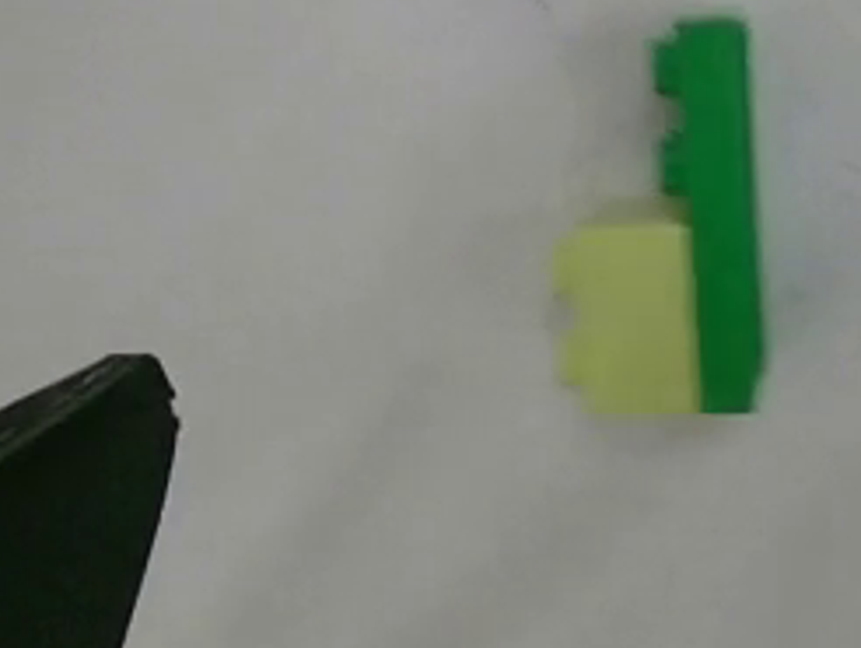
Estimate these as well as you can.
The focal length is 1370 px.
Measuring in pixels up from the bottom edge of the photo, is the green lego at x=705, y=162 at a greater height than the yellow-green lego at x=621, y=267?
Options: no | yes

yes

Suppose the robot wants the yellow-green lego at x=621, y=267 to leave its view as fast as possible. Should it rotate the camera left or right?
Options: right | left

left

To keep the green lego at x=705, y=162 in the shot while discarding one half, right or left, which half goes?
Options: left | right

left

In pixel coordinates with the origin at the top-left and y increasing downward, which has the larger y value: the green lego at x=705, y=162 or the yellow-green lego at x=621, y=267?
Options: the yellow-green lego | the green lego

the yellow-green lego

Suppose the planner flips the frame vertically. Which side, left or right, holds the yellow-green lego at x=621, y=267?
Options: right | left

right

